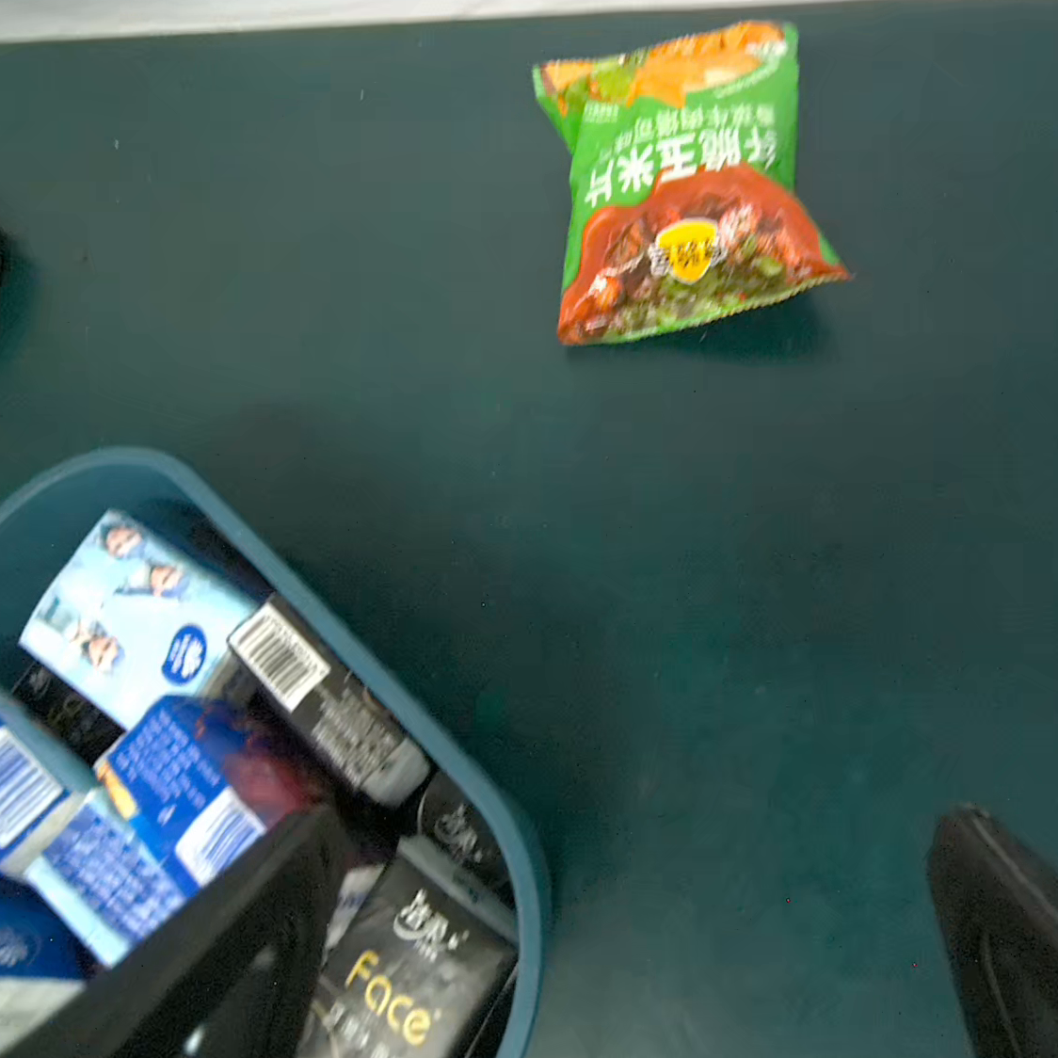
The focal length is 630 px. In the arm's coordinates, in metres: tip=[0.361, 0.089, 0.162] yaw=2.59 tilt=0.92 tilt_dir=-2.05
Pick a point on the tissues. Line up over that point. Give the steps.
Tissues: at (137, 616)
Where the gripper would land: (649, 844)
Error right in the image ≈ -0.178 m
Error up in the image ≈ 0.066 m
Image right, in the arm's axes = (cos(yaw), sin(yaw)) = (cos(2.59), sin(2.59)) = (-0.852, 0.524)
Image up, in the arm's axes = (-sin(yaw), cos(yaw)) = (-0.524, -0.852)
Move = error right × image right + error up × image up = -0.178 × (-0.852, 0.524) + 0.066 × (-0.524, -0.852) = (0.117, -0.150) m
New position = tip + move = (0.361, 0.089) + (0.117, -0.150) = (0.478, -0.061) m
Distance to move = √(0.117² + (-0.150)²) = 0.190 m
Lined up before the move (within 0.02 m)? 0.190 ≥ 0.02, so no
